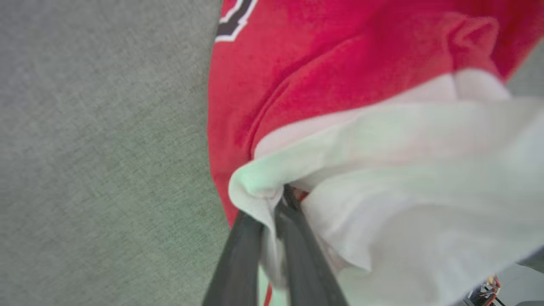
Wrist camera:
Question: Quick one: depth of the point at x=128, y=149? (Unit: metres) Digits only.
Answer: 0.098

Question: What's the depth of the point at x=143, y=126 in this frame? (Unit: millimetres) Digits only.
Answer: 98

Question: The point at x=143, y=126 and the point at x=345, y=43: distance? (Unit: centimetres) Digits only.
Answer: 10.6

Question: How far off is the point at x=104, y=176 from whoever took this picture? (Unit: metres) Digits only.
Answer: 0.098

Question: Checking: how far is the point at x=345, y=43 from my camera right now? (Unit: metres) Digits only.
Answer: 0.102

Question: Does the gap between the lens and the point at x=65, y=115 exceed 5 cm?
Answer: Yes

